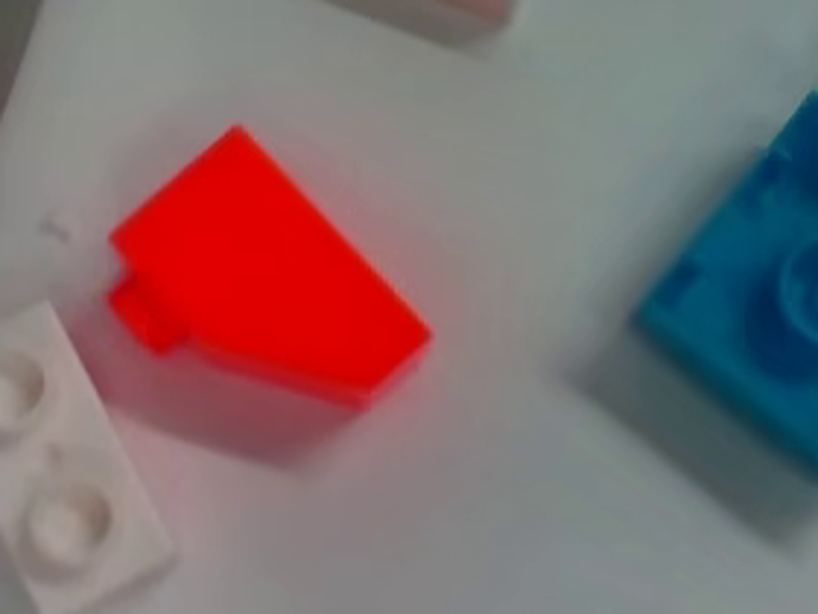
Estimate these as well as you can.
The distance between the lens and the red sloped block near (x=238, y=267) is 19.0 cm.
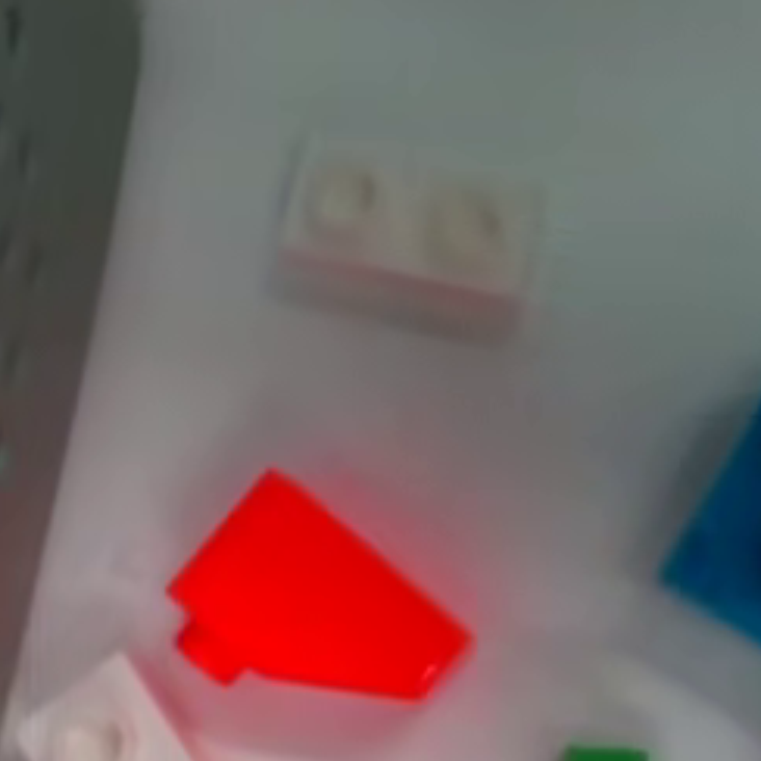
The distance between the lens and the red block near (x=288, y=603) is 22.3 cm.
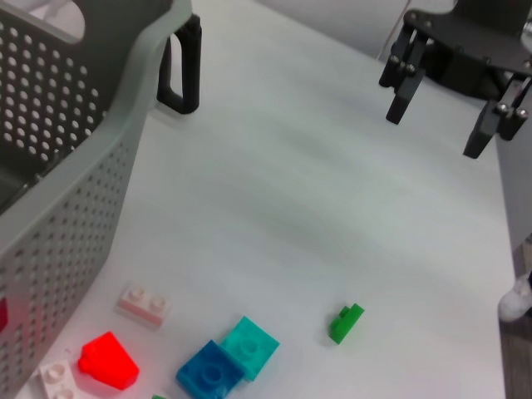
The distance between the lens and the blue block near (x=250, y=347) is 34.3 cm.
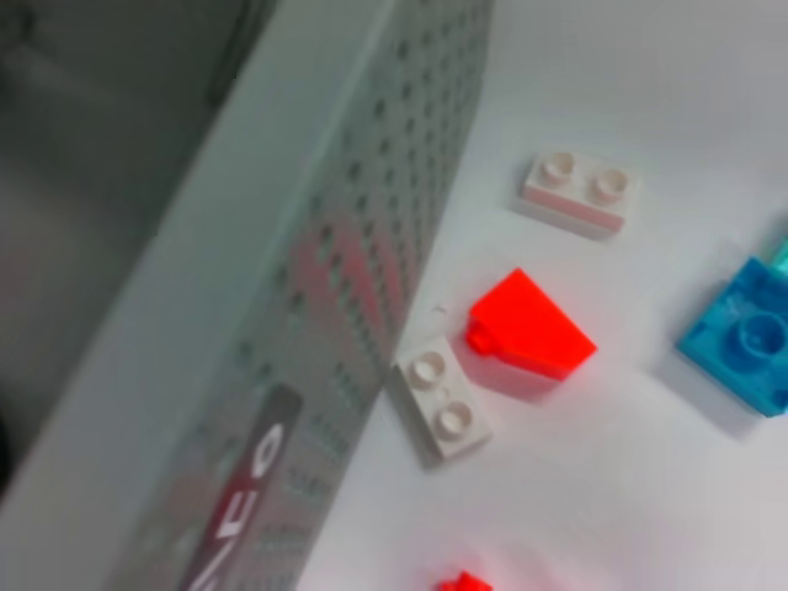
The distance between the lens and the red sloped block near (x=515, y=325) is 20.6 cm.
